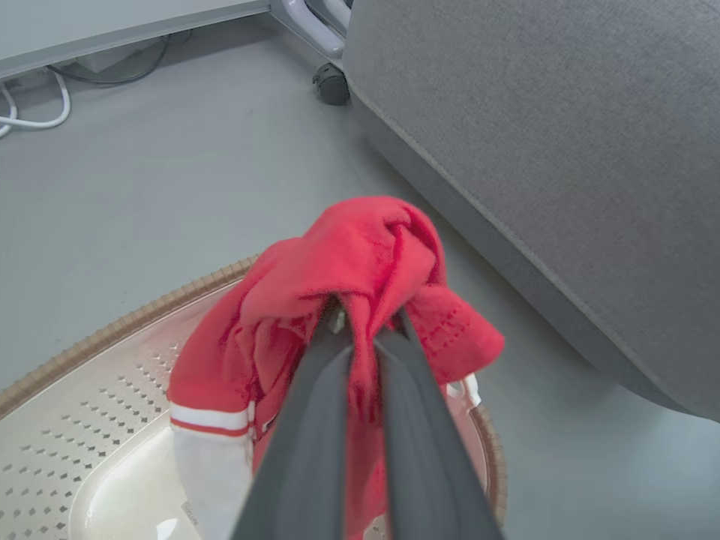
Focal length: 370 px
What's the distance to the spot at [134, 24] from the camera position? Give it in cm. Roughly is fine. Answer in JSON.
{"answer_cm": 46}
Of the spot at [587, 277] and the spot at [412, 142], which sits deeper in the scene? Answer in JSON.
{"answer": "spot at [412, 142]"}
How far away from the viewer does the spot at [502, 84] sit? Give it in cm. Roughly is fine. Answer in JSON.
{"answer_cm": 28}
What's the camera's distance to the spot at [304, 161]? Give it in cm. Roughly is fine. Answer in JSON.
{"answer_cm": 51}
Going by depth from the camera, is the spot at [94, 187] the nearer one relative to the spot at [218, 39]? Answer in JSON.
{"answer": true}
